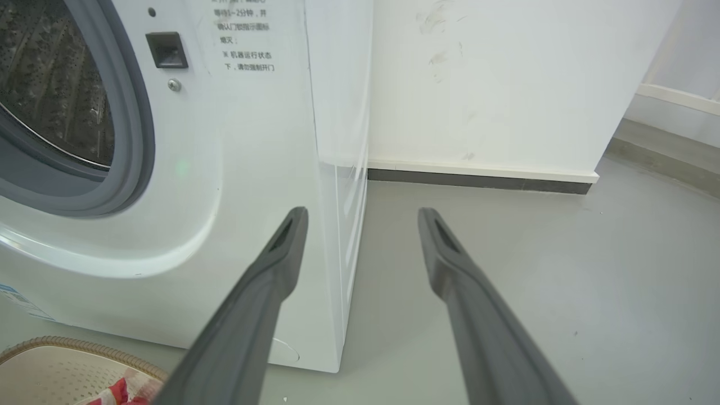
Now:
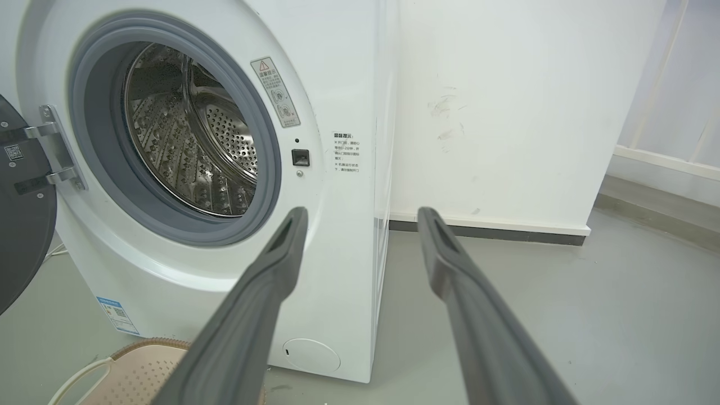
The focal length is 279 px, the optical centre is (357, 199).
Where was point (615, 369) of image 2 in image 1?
[628, 341]
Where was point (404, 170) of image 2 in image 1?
[385, 105]
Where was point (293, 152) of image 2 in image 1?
[151, 39]
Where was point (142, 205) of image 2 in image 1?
out of view
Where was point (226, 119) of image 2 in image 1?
hidden
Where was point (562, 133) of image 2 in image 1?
[584, 55]
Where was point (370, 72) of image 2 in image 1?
out of view
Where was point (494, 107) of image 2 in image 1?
[502, 17]
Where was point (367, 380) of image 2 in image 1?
[335, 370]
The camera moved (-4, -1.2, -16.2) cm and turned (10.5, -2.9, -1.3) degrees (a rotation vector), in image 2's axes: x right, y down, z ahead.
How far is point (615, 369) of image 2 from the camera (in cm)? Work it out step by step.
In image 1: (628, 341)
Lens distortion: too large to triangulate
Depth by eye ≈ 56.9 cm
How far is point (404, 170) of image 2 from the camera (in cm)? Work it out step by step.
In image 1: (385, 105)
Lens distortion: small
With the camera's turn undone = (385, 105) rotated by (-10.5, 2.9, 1.3) degrees = (399, 160)
Parallax in y = 160 - 170 = -10 px
Pixels from centre = 160 - 199 = -39 px
Depth = (focal length * move down - pixels from centre * move ahead) / parallax = (279 * (-1.2) - (-39) * (-16.2)) / (-10) = (-334.8 - 631.8) / (-10) = -966.6 / (-10) = 96.7 cm
